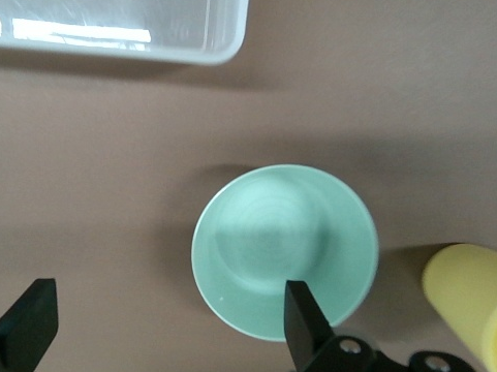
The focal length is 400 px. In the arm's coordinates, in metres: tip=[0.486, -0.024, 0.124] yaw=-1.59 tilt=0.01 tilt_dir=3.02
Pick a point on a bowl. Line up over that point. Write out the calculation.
Bowl: pixel (285, 243)
Going straight down, the gripper lands at: (182, 220)
Offset right in the picture ≈ 0.077 m
Offset up in the picture ≈ -0.020 m
Picture right, in the arm's axes = (cos(yaw), sin(yaw)) = (cos(-1.59), sin(-1.59)) = (-0.019, -1.000)
Picture up, in the arm's axes = (-sin(yaw), cos(yaw)) = (1.000, -0.019)
Move = offset right * picture right + offset up * picture up = 0.077 * (-0.019, -1.000) + (-0.020) * (1.000, -0.019) = (-0.021, -0.077) m
Target = tip + move = (0.486, -0.024) + (-0.021, -0.077) = (0.465, -0.101) m
Distance to move = sqrt((-0.021)^2 + (-0.077)^2) = 0.080 m
Lined up before the move (within 0.02 m)? 0.080 >= 0.02, so no
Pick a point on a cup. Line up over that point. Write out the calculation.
Cup: pixel (476, 310)
Going straight down, the gripper lands at: (182, 220)
Offset right in the picture ≈ 0.181 m
Offset up in the picture ≈ -0.044 m
Picture right, in the arm's axes = (cos(yaw), sin(yaw)) = (cos(-1.59), sin(-1.59)) = (-0.019, -1.000)
Picture up, in the arm's axes = (-sin(yaw), cos(yaw)) = (1.000, -0.019)
Move = offset right * picture right + offset up * picture up = 0.181 * (-0.019, -1.000) + (-0.044) * (1.000, -0.019) = (-0.047, -0.180) m
Target = tip + move = (0.486, -0.024) + (-0.047, -0.180) = (0.439, -0.204) m
Distance to move = sqrt((-0.047)^2 + (-0.180)^2) = 0.186 m
Lined up before the move (within 0.02 m)? 0.186 >= 0.02, so no
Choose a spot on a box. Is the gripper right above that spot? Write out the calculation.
Box: pixel (239, 4)
Going straight down, the gripper lands at: (182, 220)
Offset right in the picture ≈ 0.038 m
Offset up in the picture ≈ 0.140 m
Picture right, in the arm's axes = (cos(yaw), sin(yaw)) = (cos(-1.59), sin(-1.59)) = (-0.019, -1.000)
Picture up, in the arm's axes = (-sin(yaw), cos(yaw)) = (1.000, -0.019)
Move = offset right * picture right + offset up * picture up = 0.038 * (-0.019, -1.000) + 0.140 * (1.000, -0.019) = (0.139, -0.041) m
Target = tip + move = (0.486, -0.024) + (0.139, -0.041) = (0.625, -0.065) m
Distance to move = sqrt(0.139^2 + (-0.041)^2) = 0.145 m
Lined up (within 0.02 m)? 0.145 >= 0.02, so no
